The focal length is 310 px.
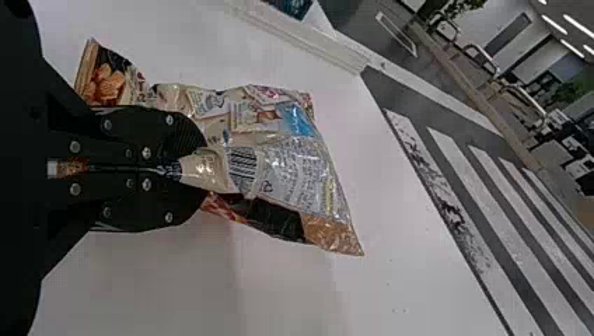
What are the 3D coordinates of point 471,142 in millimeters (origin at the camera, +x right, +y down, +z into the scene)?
(2290, -333, 4087)

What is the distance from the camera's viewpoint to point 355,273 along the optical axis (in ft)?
1.062

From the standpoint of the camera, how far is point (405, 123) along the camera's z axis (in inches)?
120.17

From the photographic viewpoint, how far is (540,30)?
37.158 feet

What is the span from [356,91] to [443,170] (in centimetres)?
251.4

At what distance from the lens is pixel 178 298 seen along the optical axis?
0.218m

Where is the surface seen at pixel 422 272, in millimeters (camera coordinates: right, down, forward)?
(156, 137, 391)

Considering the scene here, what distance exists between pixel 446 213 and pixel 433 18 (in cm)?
799.6

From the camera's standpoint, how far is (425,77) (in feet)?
16.407

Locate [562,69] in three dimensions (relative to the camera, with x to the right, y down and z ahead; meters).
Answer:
(9.892, -3.704, 11.454)

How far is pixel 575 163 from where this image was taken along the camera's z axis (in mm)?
6979

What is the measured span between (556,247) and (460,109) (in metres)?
2.467

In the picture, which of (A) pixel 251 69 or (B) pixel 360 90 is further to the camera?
(B) pixel 360 90

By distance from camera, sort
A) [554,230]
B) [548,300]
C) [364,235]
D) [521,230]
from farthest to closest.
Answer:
[554,230], [521,230], [548,300], [364,235]

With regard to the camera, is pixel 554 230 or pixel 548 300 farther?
pixel 554 230

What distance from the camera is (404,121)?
3076 mm

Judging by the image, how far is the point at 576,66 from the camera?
36.690 feet

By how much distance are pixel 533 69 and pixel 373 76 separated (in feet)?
40.400

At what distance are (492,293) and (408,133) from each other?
1.499m

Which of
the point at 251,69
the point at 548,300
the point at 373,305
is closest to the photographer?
the point at 373,305

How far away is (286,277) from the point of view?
27.6 centimetres

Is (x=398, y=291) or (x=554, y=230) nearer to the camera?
(x=398, y=291)

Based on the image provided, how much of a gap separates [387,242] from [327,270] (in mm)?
118
